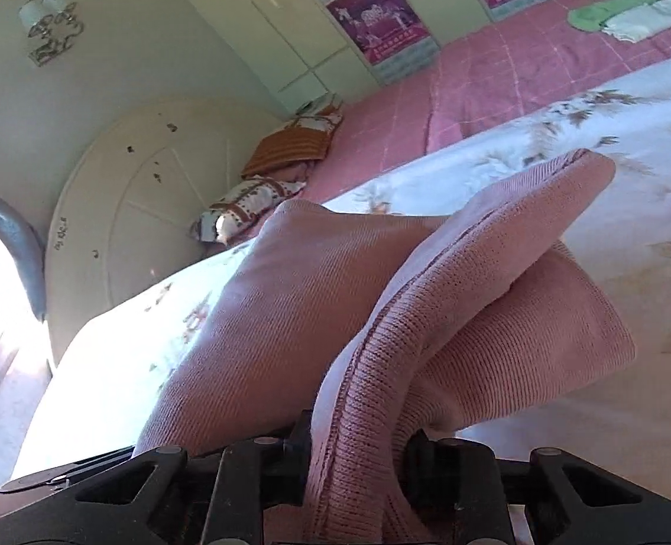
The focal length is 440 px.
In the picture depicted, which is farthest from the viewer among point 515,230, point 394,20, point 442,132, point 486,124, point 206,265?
point 394,20

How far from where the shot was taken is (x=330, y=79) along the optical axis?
2.47 metres

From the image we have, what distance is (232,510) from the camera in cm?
6.4

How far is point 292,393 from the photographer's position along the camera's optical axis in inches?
5.37

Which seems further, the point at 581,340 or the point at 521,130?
the point at 521,130

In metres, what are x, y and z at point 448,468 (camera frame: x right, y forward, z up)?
(0.024, 0.087, -0.042)

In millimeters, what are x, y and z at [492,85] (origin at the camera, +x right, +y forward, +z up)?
(441, 1139, 550)

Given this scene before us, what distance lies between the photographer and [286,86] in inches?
100.10

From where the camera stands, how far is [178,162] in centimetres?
175.3

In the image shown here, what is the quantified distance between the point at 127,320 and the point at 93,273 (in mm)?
635

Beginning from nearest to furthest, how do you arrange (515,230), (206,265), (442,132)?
(515,230) → (206,265) → (442,132)

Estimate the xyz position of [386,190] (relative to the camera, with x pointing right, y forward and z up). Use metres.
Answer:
(0.057, 0.494, 0.093)

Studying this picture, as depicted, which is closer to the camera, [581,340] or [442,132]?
[581,340]

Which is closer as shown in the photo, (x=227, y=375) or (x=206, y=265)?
(x=227, y=375)

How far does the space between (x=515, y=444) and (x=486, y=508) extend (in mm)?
166

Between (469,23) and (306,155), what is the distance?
124.1cm

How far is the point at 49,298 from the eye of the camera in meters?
1.14

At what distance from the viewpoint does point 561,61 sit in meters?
1.00

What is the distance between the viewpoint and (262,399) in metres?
0.14

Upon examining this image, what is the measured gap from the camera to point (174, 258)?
1.59m

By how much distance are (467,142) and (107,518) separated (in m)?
0.47

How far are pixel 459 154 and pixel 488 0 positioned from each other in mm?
2112

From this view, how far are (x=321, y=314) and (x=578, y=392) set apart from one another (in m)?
0.15
